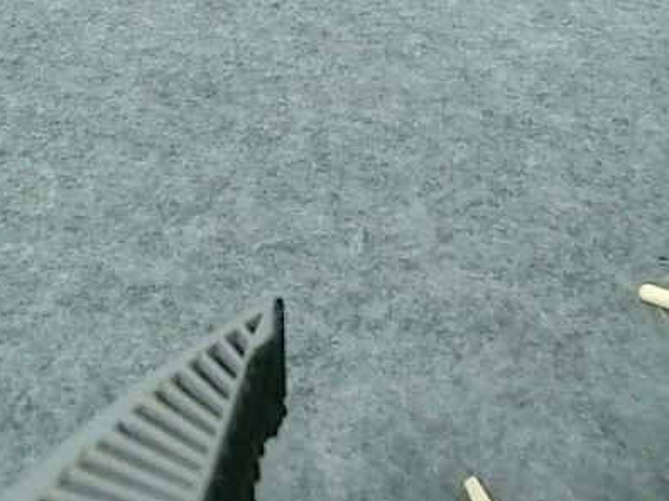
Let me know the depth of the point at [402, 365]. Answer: About 22.0 centimetres.
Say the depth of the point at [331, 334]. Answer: Around 22.6 centimetres.
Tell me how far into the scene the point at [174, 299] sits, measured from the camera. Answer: 23.3 centimetres or so.
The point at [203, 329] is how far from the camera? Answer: 22.6 centimetres or so.
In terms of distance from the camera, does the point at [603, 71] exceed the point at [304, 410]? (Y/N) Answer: Y.
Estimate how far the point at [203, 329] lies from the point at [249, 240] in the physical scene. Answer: Close to 3.5 centimetres.
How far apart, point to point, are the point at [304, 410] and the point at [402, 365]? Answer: Best guess: 3.1 centimetres.
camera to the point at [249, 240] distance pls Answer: That's 24.8 centimetres.
